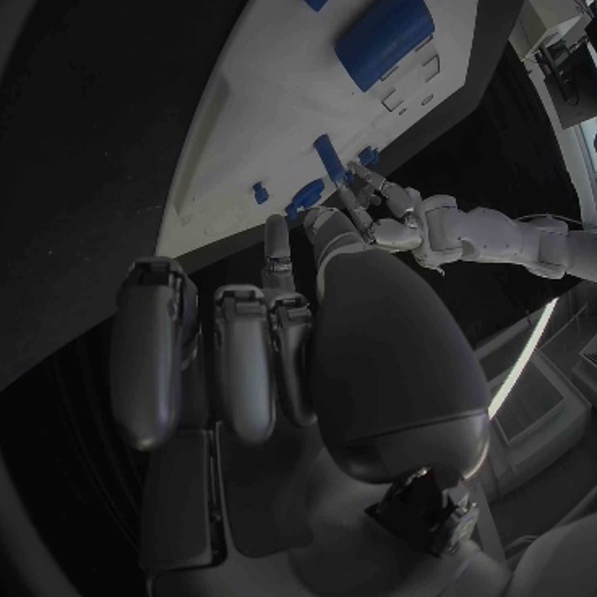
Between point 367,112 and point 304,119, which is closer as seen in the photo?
point 304,119

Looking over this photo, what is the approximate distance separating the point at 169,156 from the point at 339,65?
0.13 meters

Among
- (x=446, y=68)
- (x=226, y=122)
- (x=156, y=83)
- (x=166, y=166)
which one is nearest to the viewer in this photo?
(x=156, y=83)

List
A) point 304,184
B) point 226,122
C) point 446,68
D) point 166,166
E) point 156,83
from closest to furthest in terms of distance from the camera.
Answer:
point 156,83 < point 226,122 < point 166,166 < point 446,68 < point 304,184

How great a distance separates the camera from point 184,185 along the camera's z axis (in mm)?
139

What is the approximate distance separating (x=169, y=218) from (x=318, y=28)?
6.64 inches

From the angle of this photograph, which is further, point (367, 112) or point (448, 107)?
point (448, 107)

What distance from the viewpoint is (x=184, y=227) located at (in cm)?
20.9

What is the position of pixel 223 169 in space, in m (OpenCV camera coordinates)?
(-0.057, -0.073, 0.144)

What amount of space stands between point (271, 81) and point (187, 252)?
210mm

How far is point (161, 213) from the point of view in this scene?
6.76 inches

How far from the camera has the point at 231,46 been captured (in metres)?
0.07

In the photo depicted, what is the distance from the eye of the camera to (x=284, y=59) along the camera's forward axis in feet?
0.32

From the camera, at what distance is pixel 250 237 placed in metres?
0.41

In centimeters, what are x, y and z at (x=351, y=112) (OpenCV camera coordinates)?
(5.2, -15.4, 18.8)

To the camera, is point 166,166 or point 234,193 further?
point 234,193

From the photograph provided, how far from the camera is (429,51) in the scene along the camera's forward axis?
111 mm

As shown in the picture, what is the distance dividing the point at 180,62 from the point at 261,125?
64 millimetres

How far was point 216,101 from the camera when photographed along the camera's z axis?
0.310 ft

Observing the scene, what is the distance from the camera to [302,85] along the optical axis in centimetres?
12.4

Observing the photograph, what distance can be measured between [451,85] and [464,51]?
0.09m

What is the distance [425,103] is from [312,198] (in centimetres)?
21.7

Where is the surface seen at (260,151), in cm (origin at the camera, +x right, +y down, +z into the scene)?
(-3.2, -9.0, 15.2)
